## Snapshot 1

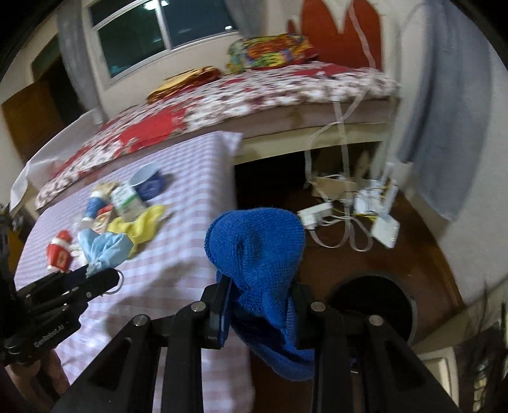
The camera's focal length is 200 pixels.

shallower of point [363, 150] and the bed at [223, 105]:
the bed at [223, 105]
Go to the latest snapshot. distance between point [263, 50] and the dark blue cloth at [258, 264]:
143.2 cm
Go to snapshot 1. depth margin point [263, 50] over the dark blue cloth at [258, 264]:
85.9 cm
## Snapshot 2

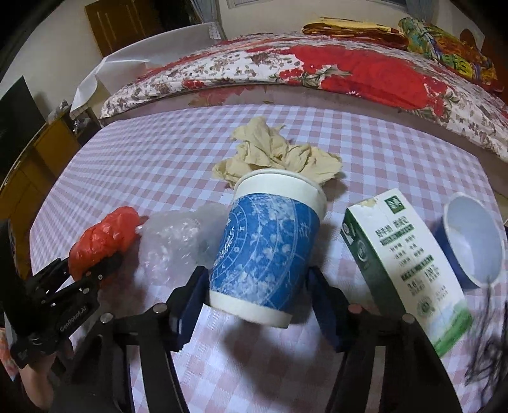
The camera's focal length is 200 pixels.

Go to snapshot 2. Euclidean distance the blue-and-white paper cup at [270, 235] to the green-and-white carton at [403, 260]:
8.9 cm
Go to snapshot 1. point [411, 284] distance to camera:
52.9 cm
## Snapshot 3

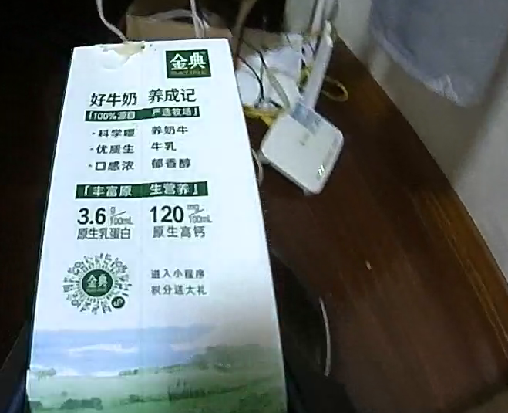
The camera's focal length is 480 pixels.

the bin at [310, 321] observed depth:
37.9 cm
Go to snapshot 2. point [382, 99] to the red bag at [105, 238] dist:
42.9 cm
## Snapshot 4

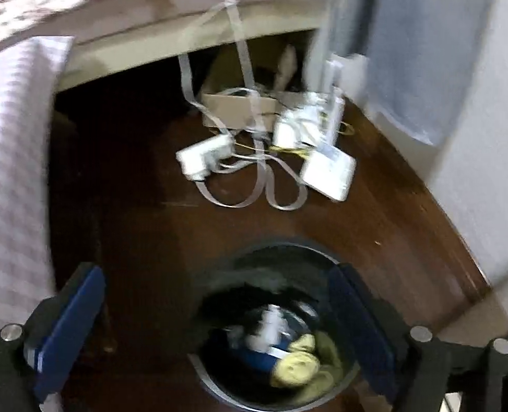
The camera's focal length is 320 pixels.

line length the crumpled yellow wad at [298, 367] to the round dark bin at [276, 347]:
6.6 cm
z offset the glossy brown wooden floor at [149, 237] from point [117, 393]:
19.5 cm
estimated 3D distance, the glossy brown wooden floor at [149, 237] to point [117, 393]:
36.0 cm
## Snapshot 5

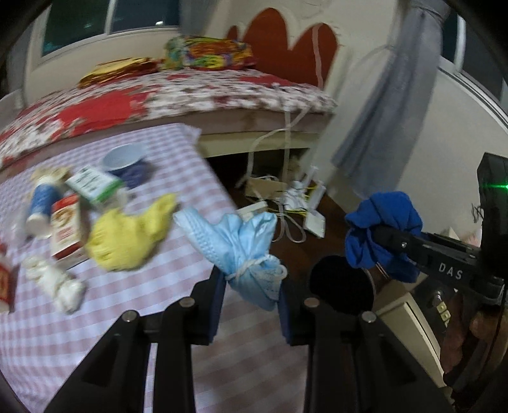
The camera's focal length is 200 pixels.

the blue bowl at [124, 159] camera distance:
29.0 cm
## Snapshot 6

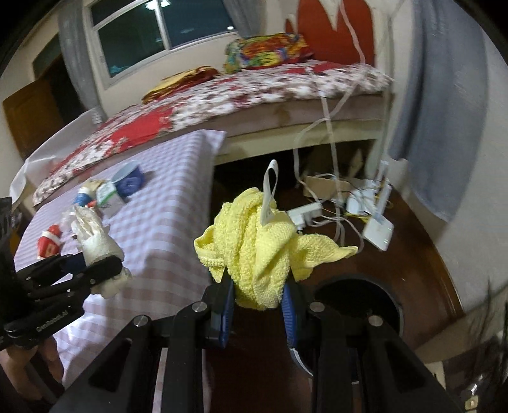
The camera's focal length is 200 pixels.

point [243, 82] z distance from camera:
67.7 cm
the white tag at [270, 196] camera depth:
10.6 cm
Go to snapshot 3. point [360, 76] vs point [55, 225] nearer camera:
point [55, 225]
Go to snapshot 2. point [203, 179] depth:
23.2 cm
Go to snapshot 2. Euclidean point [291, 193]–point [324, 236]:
7.5 cm
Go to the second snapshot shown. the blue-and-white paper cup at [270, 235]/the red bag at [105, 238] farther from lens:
the red bag
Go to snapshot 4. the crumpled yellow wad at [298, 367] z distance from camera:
49.3 cm
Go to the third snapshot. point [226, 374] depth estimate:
8.9 cm
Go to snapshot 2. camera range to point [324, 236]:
15.9 cm
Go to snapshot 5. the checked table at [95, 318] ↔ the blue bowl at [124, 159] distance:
26.7 cm
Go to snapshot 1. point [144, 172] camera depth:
39.5 cm
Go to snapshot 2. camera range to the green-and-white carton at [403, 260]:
9.6 cm
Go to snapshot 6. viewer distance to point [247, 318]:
55.5 cm
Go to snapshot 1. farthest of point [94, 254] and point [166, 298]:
point [166, 298]
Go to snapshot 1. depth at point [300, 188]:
93.9 cm
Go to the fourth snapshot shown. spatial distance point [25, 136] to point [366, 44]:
60.4 cm
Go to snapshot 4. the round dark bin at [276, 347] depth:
54.8 cm
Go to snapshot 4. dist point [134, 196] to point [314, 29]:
66.2 cm
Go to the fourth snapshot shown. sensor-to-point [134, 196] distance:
76.3 cm
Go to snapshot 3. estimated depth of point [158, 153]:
11.8 cm
